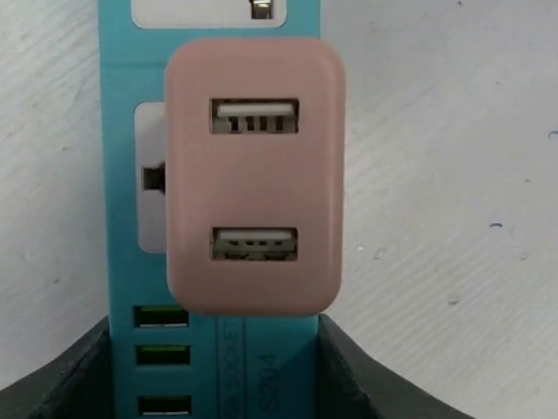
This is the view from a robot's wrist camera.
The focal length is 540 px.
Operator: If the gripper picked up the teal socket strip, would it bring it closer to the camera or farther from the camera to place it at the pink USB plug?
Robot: Closer.
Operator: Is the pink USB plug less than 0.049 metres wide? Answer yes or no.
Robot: Yes.
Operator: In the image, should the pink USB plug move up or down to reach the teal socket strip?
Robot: Down.
